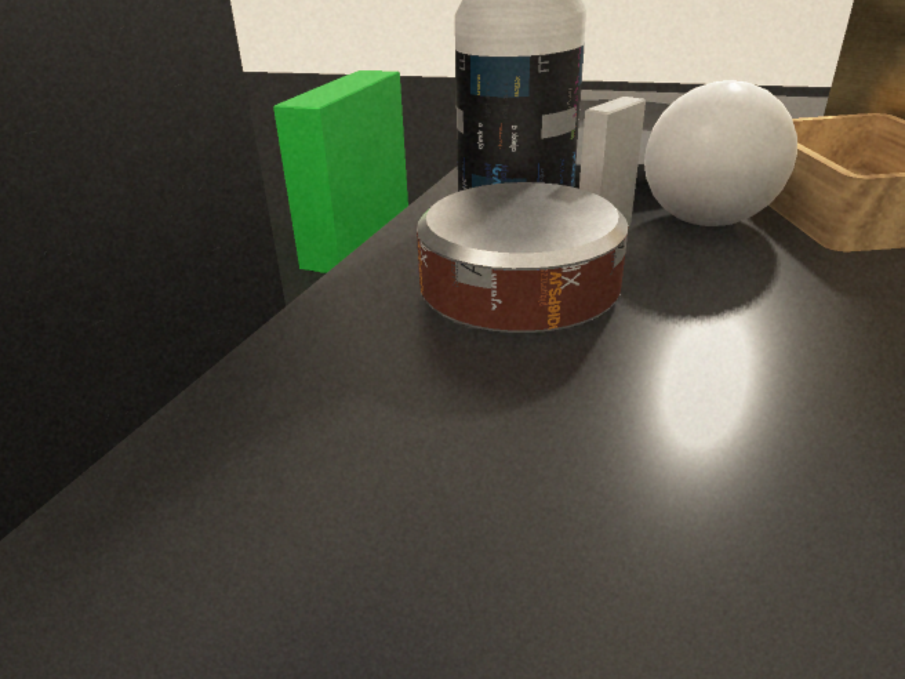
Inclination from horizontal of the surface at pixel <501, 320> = 90 deg
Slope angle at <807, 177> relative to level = 90 deg
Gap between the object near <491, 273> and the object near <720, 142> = 46 mm
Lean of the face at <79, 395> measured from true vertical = 0 deg
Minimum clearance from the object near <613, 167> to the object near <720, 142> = 5 mm
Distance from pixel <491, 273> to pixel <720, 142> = 133 mm
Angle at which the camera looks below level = 31 deg
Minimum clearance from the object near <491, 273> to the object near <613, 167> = 18 mm
